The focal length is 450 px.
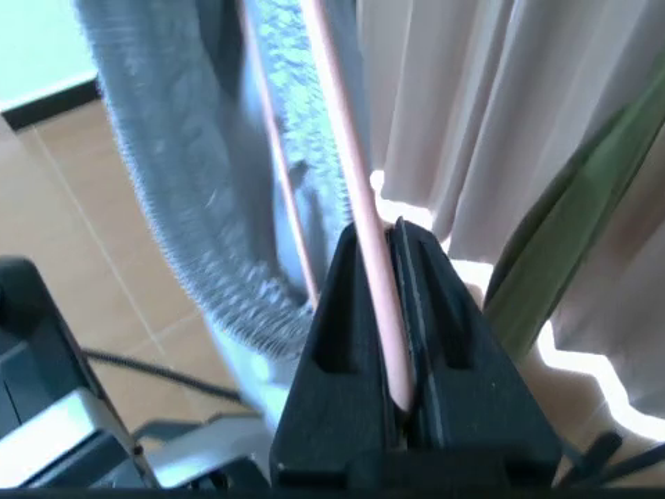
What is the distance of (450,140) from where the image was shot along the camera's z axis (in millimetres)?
990

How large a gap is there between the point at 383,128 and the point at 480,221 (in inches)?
13.66

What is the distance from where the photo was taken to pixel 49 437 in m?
0.420

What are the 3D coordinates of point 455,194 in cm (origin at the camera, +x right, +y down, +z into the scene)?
(29.4, -13.1, 106.7)

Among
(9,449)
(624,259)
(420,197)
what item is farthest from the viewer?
(420,197)

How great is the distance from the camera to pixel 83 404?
43.7cm

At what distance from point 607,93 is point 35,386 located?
0.827 metres

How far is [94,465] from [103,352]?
790 mm

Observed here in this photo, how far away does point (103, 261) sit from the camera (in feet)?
4.215

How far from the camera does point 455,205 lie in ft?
3.603

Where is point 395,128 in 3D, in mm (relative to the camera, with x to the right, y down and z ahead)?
(145, -279, 1030)

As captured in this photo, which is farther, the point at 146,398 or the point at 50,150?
the point at 50,150

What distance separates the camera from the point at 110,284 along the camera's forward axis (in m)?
1.243

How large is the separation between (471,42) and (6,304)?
797 mm

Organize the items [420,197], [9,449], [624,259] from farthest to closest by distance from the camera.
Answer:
1. [420,197]
2. [624,259]
3. [9,449]

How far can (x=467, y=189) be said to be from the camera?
0.999 m

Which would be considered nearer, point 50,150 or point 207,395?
point 207,395

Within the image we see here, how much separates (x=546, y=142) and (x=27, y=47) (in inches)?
63.88

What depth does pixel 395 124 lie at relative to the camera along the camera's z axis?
3.346 feet

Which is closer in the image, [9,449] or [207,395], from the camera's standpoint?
[9,449]

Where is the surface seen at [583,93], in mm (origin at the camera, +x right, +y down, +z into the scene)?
(408, -253, 708)

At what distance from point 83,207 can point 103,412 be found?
3.720 feet

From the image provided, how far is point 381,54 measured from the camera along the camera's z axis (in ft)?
3.257
